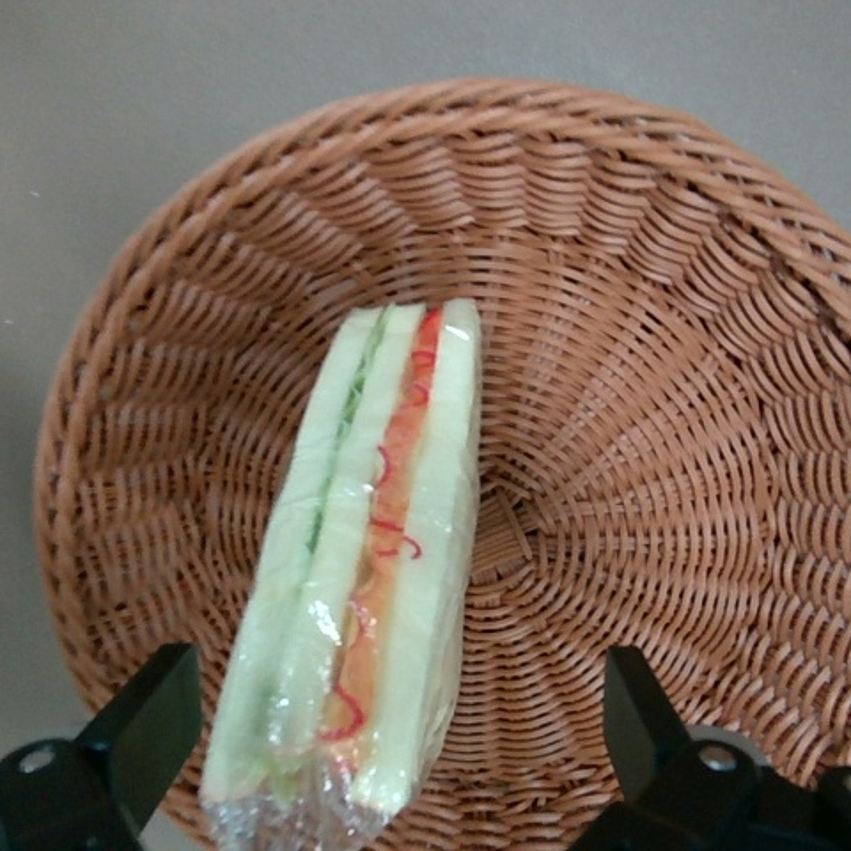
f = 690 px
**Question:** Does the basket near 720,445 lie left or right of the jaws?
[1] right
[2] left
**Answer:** [1] right

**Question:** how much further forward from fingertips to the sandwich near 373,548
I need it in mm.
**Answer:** 14 millimeters

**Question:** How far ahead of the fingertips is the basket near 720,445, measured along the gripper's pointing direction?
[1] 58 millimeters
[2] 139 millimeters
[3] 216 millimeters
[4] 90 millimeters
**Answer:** [4] 90 millimeters

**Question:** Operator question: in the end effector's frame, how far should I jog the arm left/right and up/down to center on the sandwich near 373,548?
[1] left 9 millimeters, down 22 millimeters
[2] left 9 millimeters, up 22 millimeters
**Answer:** [2] left 9 millimeters, up 22 millimeters

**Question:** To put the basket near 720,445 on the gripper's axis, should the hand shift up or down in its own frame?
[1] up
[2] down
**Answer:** [1] up

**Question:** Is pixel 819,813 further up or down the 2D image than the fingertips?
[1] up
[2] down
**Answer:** [2] down

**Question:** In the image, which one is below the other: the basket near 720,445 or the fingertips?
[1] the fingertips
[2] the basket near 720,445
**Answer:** [1] the fingertips

